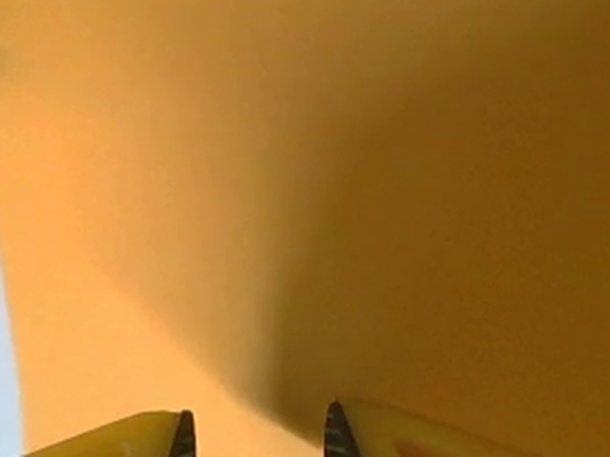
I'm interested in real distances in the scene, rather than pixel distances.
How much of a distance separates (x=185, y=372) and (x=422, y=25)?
5.5cm

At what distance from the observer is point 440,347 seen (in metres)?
0.087

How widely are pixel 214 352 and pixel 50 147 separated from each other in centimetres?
3.3

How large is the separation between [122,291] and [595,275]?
59mm

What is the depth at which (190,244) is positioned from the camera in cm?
10.1

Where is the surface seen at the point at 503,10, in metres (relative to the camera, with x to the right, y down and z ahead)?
(0.016, -0.018, 0.071)

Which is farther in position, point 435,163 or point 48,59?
point 48,59

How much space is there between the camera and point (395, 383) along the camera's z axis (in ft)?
0.302

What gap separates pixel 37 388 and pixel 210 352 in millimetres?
38

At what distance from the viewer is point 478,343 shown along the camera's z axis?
0.085 meters

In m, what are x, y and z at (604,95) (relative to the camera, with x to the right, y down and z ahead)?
(0.023, -0.010, 0.069)

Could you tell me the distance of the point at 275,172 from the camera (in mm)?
91

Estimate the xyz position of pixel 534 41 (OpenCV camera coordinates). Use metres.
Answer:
(0.018, -0.015, 0.071)

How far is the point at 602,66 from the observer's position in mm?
69

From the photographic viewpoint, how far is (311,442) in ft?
0.334

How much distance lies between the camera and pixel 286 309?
0.317ft

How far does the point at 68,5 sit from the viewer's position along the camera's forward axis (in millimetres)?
99

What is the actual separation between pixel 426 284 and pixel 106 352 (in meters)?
0.051

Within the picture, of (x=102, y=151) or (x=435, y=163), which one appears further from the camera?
(x=102, y=151)
